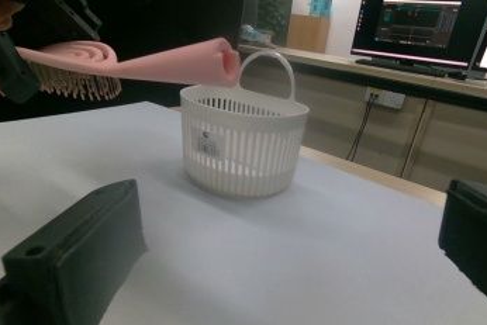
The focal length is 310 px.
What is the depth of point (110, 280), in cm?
7.2
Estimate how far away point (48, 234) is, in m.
0.060
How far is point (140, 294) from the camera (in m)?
0.219
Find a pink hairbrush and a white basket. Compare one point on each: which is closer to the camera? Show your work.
Pink hairbrush: at (78, 68), depth ≈ 20.9 cm
White basket: at (244, 124), depth ≈ 31.4 cm
Depths: 20.9 < 31.4
Answer: pink hairbrush
